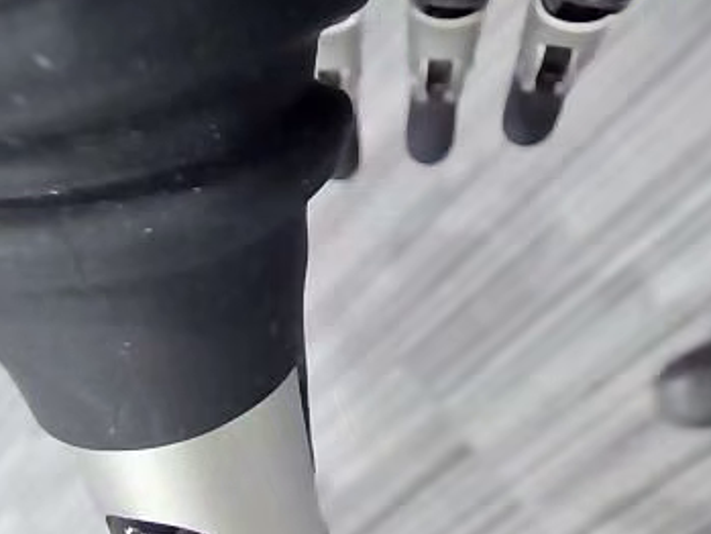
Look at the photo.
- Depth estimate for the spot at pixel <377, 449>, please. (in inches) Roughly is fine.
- 26in
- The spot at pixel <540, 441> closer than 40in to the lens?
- yes
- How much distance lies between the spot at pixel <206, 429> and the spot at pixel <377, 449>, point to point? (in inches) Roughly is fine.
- 25in
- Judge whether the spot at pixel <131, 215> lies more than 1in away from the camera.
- yes
